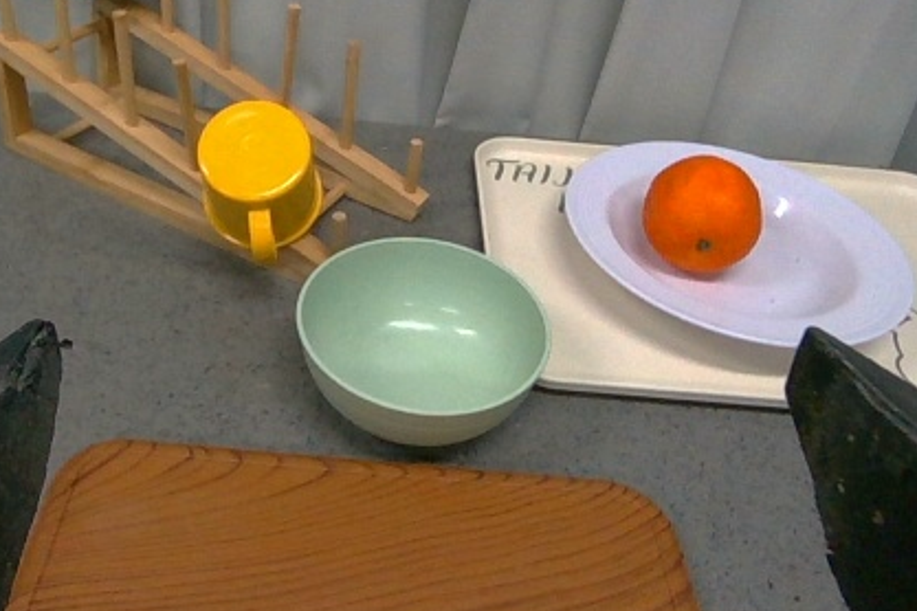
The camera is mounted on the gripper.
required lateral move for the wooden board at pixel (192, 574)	Left
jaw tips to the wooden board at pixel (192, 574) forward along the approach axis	17.1 centimetres
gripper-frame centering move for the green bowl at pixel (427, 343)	Right: 4.5 centimetres, then down: 27.0 centimetres
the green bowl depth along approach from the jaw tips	32.8 centimetres
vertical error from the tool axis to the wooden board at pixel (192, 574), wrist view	Down: 27.2 centimetres
